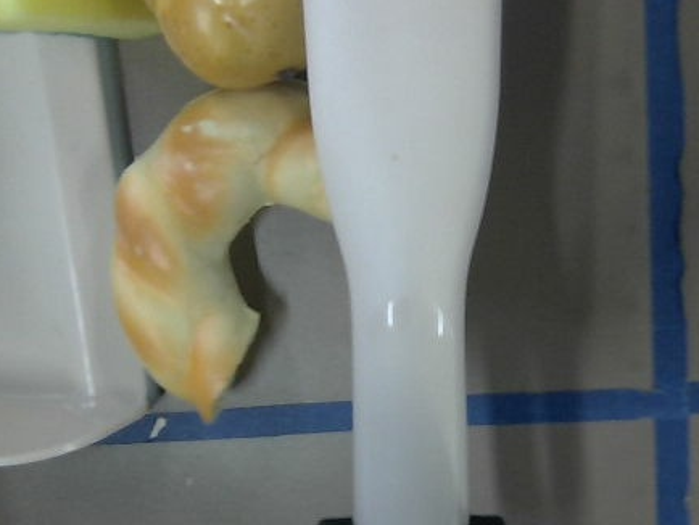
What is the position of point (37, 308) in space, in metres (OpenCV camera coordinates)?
(-0.096, 0.014, 0.229)

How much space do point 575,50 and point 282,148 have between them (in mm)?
83

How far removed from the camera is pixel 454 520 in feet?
0.467

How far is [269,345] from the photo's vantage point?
229 mm

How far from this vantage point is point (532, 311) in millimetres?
216

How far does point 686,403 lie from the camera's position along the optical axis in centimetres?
21.5

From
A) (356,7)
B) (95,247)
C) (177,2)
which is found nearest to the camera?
(356,7)

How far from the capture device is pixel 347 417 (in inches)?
9.03

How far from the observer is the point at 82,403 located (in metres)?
0.232

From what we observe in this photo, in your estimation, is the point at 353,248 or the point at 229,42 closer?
the point at 353,248

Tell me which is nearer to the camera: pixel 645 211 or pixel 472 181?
pixel 472 181

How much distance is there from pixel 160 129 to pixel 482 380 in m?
0.121

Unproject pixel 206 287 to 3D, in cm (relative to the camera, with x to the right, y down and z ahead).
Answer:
(-3.9, 0.7, 20.7)

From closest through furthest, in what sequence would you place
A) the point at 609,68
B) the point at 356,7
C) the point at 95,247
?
the point at 356,7
the point at 609,68
the point at 95,247

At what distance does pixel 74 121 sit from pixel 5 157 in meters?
0.024

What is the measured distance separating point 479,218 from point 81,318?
0.136 m

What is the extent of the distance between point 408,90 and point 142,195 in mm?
92

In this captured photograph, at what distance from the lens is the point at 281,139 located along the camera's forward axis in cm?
19.2

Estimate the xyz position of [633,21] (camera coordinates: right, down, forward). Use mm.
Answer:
(75, -64, 200)

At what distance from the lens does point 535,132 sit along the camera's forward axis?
0.681ft

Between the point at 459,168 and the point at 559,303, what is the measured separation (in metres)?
0.087

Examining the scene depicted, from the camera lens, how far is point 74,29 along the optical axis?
0.198 metres

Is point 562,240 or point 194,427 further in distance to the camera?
point 194,427
